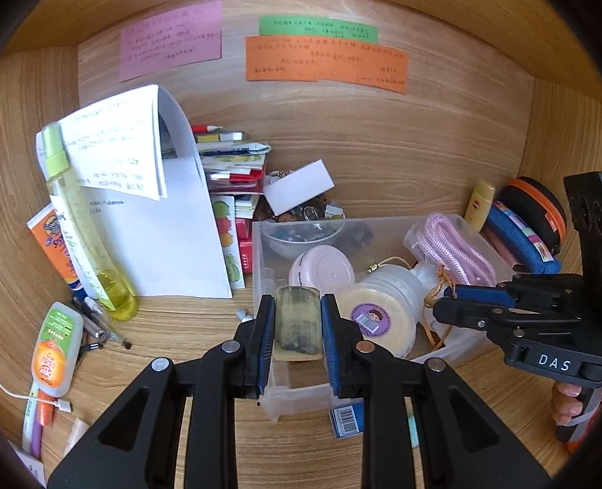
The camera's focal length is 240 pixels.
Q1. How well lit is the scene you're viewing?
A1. Bright and fairly even

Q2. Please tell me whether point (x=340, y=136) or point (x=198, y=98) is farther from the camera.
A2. point (x=340, y=136)

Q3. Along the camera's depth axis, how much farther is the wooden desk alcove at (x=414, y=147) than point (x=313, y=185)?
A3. approx. 0.055 meters

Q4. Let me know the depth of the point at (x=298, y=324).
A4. approx. 0.111 meters

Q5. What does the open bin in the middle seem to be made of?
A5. Clear, translucent plastic

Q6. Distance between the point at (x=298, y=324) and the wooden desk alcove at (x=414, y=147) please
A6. approx. 0.309 meters

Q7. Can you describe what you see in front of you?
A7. I'm looking into a wood-grain nook with handwritten colored notes stuck to its back wall. A clear plastic bin holding round containers and a coil of pink cord sits in the middle, with papers, pencils, bottles and pouches around it. My black gripper fingers reach in from the bottom, and another black gripper device held by a hand is on the right.

